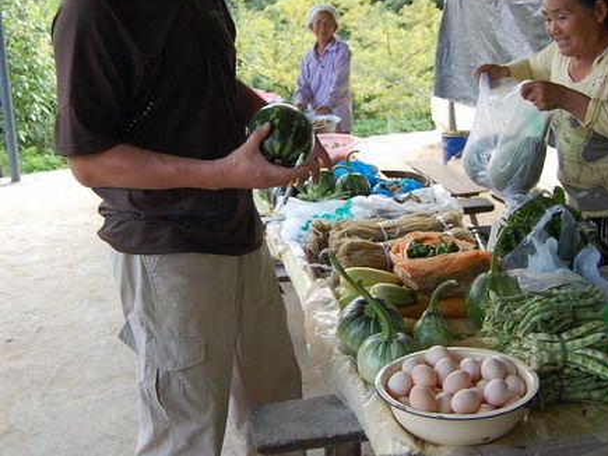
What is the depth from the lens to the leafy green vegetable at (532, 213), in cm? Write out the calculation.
Opposite edges: (494, 235), (595, 235)
True span across the view ≈ 32.8 cm
Apparent span = 595 - 494 = 101 px
Focal length ≈ 770 px
Distance = focal length * true span / apparent span = 770 * 32.8 / 101 = 250.1 cm
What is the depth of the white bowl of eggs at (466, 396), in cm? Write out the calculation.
Opposite edges: (374, 387), (538, 387)
True span across the view ≈ 36.5 cm
Apparent span = 538 - 374 = 164 px
Distance = focal length * true span / apparent span = 770 * 36.5 / 164 = 171.4 cm
